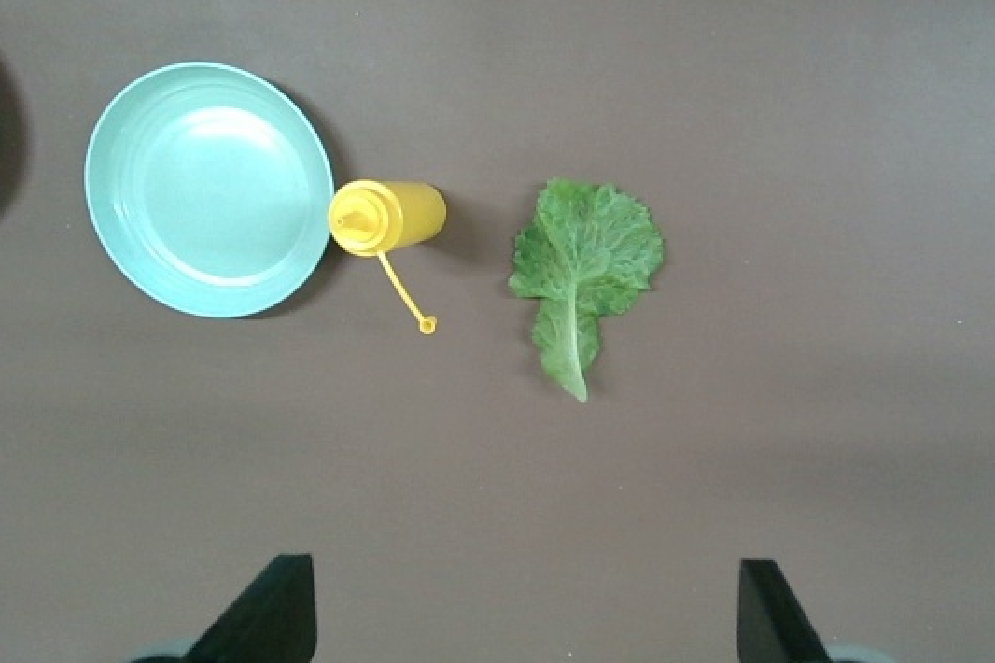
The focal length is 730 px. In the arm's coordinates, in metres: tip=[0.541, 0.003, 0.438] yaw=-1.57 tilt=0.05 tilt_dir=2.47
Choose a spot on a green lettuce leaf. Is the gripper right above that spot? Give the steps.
Green lettuce leaf: pixel (590, 249)
Going straight down, the gripper lands at: (580, 304)
Error right in the picture ≈ 0.009 m
Error up in the picture ≈ 0.044 m
Picture right, in the arm's axes = (cos(yaw), sin(yaw)) = (cos(-1.57), sin(-1.57)) = (0.001, -1.000)
Picture up, in the arm's axes = (-sin(yaw), cos(yaw)) = (1.000, 0.001)
Move = error right × picture right + error up × picture up = 0.009 × (0.001, -1.000) + 0.044 × (1.000, 0.001) = (0.044, -0.009) m
Target = tip + move = (0.541, 0.003) + (0.044, -0.009) = (0.585, -0.006) m
Distance to move = √(0.044² + (-0.009)²) = 0.045 m
Lined up (within 0.02 m)? 0.045 ≥ 0.02, so no
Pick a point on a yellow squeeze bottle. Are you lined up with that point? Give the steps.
Yellow squeeze bottle: pixel (376, 217)
Going straight down, the gripper lands at: (580, 304)
Error right in the picture ≈ -0.119 m
Error up in the picture ≈ 0.074 m
Picture right, in the arm's axes = (cos(yaw), sin(yaw)) = (cos(-1.57), sin(-1.57)) = (0.001, -1.000)
Picture up, in the arm's axes = (-sin(yaw), cos(yaw)) = (1.000, 0.001)
Move = error right × picture right + error up × picture up = -0.119 × (0.001, -1.000) + 0.074 × (1.000, 0.001) = (0.074, 0.119) m
Target = tip + move = (0.541, 0.003) + (0.074, 0.119) = (0.615, 0.122) m
Distance to move = √(0.074² + 0.119²) = 0.140 m
Lined up (within 0.02 m)? 0.140 ≥ 0.02, so no
